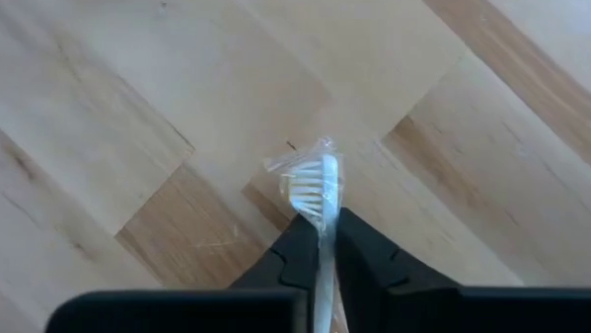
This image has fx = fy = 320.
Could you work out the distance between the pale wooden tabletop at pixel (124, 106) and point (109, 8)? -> About 1.3 inches.
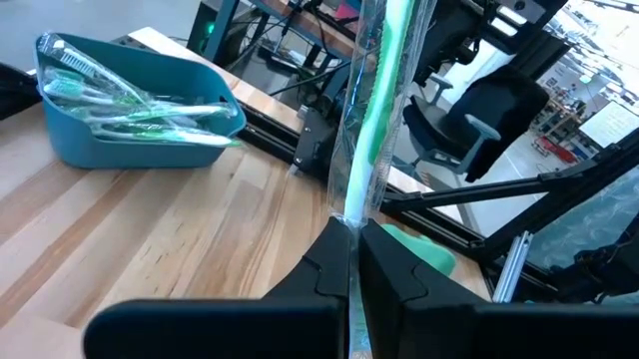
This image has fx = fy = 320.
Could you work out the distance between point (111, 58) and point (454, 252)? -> About 24.6 inches.
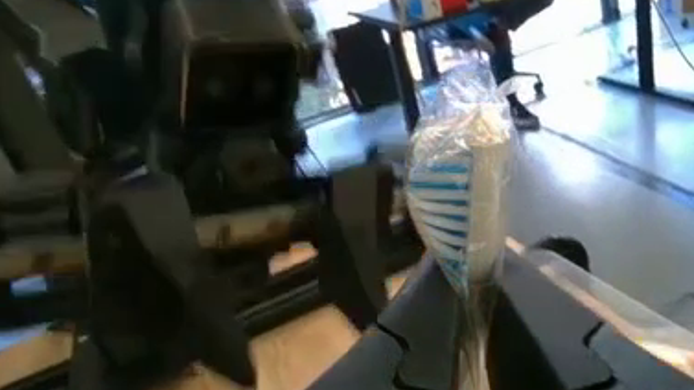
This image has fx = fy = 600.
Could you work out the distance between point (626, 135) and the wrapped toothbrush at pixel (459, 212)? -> About 116.1 inches.
